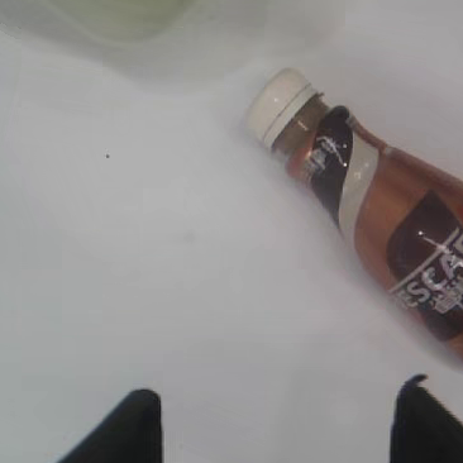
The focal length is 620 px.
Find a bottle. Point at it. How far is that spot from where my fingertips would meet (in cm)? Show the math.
Where the fingertips would meet: at (276, 432), depth: about 12.0 cm
Bottle: at (445, 254), depth: about 24.2 cm
Forward = object depth - fingertip depth = 24.2 - 12.0 = 12.2 cm
Right of the fingertips: about 6.8 cm
Down from the fingertips: about -3.7 cm
Straight-line distance = sqrt(forward^2 + right^2 + down^2) = sqrt(12.2^2 + 6.8^2 + (-3.7)^2) = 14.4 cm
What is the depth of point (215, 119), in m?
0.293
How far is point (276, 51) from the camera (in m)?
0.294
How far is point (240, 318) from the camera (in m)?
0.293
